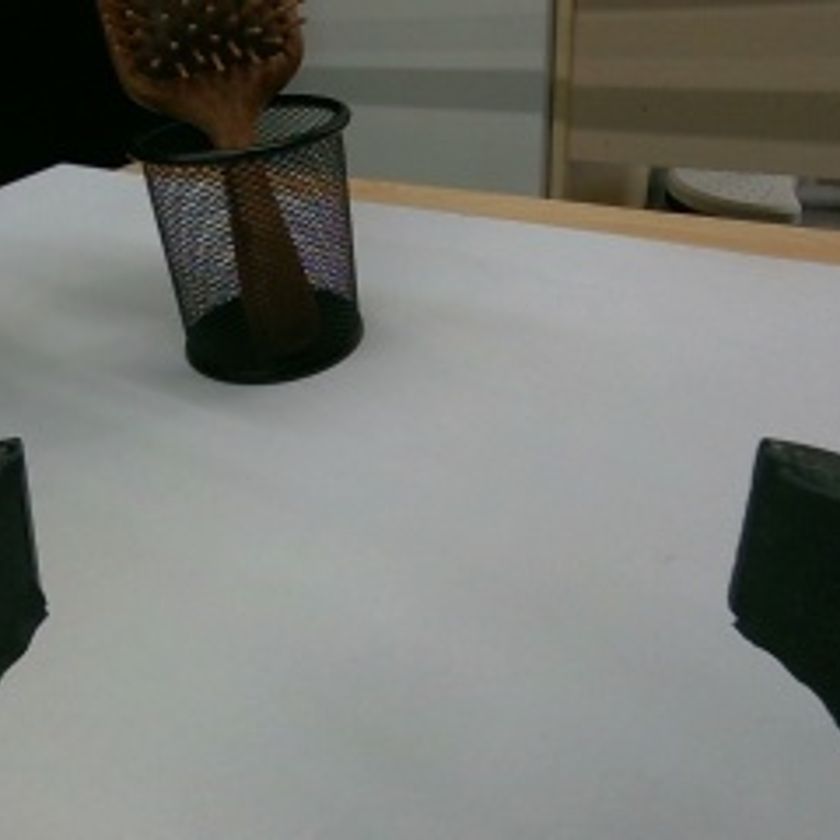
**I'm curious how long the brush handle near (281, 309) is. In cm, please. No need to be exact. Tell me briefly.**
About 8 centimetres.

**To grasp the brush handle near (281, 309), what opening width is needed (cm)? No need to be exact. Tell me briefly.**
I'd estimate 2 centimetres.

